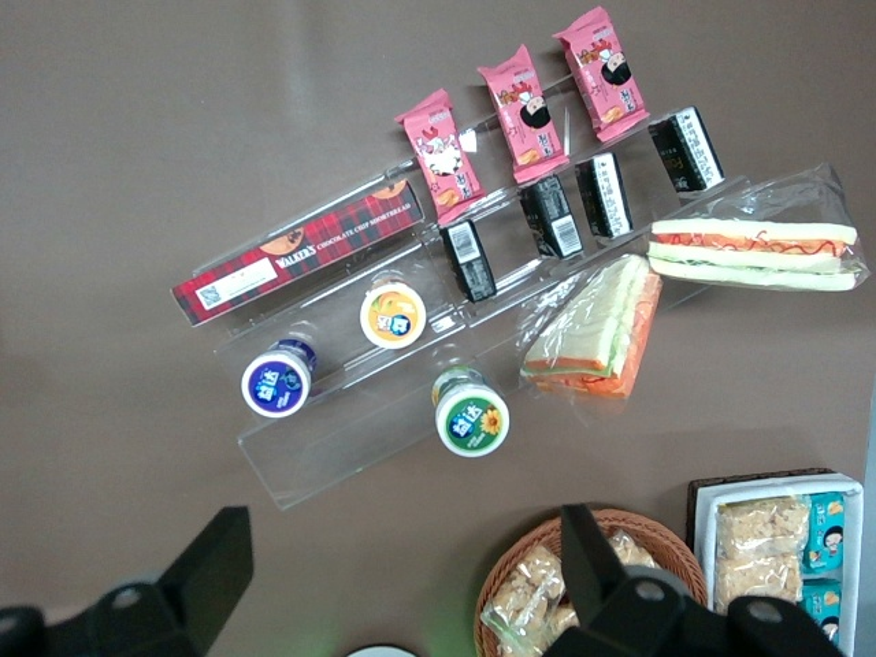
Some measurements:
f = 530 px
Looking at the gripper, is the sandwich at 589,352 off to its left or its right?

right

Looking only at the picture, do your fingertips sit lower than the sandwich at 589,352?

yes

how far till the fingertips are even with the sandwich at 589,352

approximately 9.1 in

